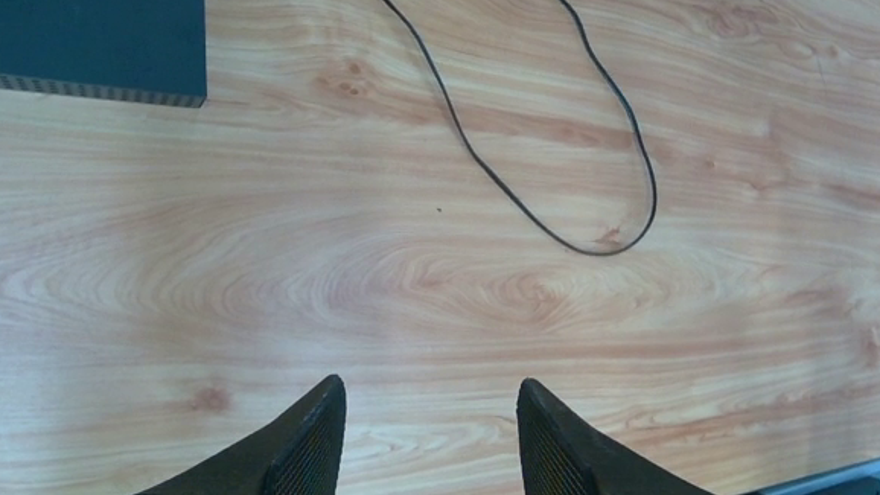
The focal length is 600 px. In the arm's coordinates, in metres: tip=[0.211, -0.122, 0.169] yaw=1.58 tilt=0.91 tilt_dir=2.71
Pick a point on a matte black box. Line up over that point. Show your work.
Matte black box: pixel (92, 17)
Where the gripper would land: (276, 328)
Offset right in the image ≈ -0.075 m
Offset up in the image ≈ 0.124 m
Image right, in the arm's axes = (cos(yaw), sin(yaw)) = (cos(1.58), sin(1.58)) = (-0.009, 1.000)
Image up, in the arm's axes = (-sin(yaw), cos(yaw)) = (-1.000, -0.009)
Move = offset right · image right + offset up · image up = -0.075 · (-0.009, 1.000) + 0.124 · (-1.000, -0.009) = (-0.123, -0.076) m
New position = tip + move = (0.211, -0.122) + (-0.123, -0.076) = (0.088, -0.198) m
Distance to move = √((-0.123)² + (-0.076)²) = 0.145 m
Lined up already (within 0.02 m)? 0.145 ≥ 0.02, so no
